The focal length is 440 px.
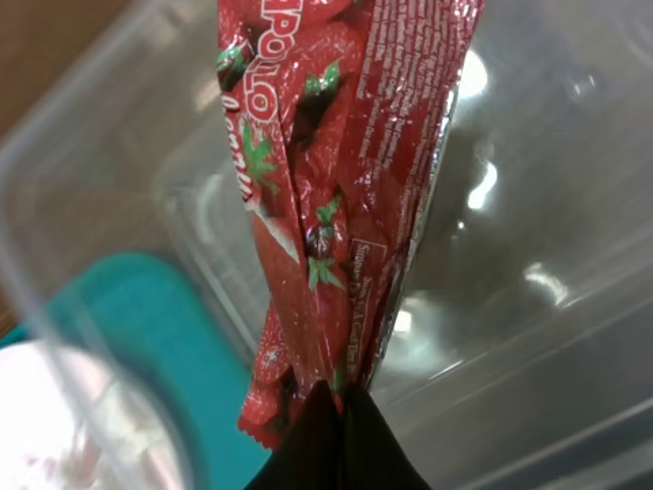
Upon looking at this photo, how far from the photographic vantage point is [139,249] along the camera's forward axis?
0.863ft

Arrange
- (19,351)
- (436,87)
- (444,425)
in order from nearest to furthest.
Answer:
(436,87)
(444,425)
(19,351)

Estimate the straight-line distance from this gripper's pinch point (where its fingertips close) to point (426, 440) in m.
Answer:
0.16

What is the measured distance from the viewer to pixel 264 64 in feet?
0.28

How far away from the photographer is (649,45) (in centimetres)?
18.7

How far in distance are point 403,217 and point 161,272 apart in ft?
0.67

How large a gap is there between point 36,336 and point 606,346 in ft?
1.05

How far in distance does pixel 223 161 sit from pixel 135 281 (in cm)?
9.0

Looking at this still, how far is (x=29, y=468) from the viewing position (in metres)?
0.29

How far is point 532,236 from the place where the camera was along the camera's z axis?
20.6 centimetres

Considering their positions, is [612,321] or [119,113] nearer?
[612,321]

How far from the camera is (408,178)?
0.282ft

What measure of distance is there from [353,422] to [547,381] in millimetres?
175

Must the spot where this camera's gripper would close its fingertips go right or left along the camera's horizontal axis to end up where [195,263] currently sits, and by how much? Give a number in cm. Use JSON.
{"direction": "left", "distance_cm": 7.6}

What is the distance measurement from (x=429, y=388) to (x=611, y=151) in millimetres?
142

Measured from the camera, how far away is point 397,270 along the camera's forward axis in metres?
0.09

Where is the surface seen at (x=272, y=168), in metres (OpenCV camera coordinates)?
(-0.010, -0.015, 0.084)

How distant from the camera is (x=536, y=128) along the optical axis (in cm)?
20.2

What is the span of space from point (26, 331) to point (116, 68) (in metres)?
0.17

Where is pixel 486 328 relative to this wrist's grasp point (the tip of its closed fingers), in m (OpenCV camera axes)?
(0.076, 0.007, 0.120)

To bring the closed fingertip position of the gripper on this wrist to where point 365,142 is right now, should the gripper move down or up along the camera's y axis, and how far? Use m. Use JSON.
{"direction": "up", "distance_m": 0.054}

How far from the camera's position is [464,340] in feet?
0.72

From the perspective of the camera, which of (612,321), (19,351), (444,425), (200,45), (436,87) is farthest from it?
(19,351)

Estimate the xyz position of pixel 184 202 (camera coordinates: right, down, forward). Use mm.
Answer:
(-78, -24, 246)

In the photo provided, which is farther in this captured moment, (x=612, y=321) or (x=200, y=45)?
(x=200, y=45)

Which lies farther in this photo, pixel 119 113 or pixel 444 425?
pixel 119 113

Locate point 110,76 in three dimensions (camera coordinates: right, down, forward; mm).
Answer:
(-128, -100, 264)
